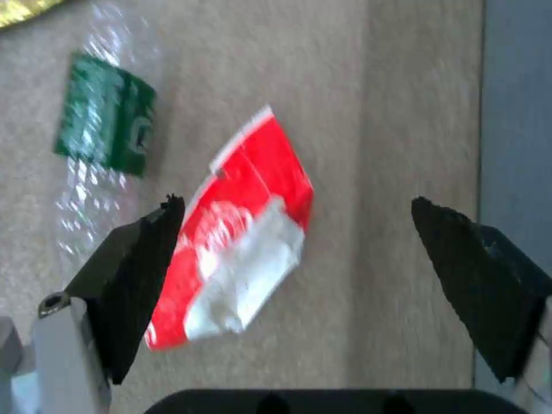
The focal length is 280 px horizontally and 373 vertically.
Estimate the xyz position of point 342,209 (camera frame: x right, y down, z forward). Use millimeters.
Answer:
(62, 1, 265)

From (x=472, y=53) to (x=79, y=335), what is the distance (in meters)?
0.36

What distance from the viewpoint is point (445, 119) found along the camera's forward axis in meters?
0.28

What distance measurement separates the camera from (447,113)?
282 millimetres

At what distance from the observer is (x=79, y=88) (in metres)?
0.20

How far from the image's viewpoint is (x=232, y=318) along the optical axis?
212 mm

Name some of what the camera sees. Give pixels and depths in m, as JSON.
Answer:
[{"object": "red-and-white packet", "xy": [236, 241], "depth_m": 0.212}]

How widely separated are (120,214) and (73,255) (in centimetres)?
4.6

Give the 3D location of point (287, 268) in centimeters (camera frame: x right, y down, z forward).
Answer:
(0.9, 3.7, 23.1)

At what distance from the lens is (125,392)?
0.766 ft

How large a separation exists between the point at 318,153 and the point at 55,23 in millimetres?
256

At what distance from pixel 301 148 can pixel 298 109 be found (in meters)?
0.03

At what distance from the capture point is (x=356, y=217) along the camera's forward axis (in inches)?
10.44

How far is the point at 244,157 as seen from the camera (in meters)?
0.23

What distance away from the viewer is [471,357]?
26.2 cm
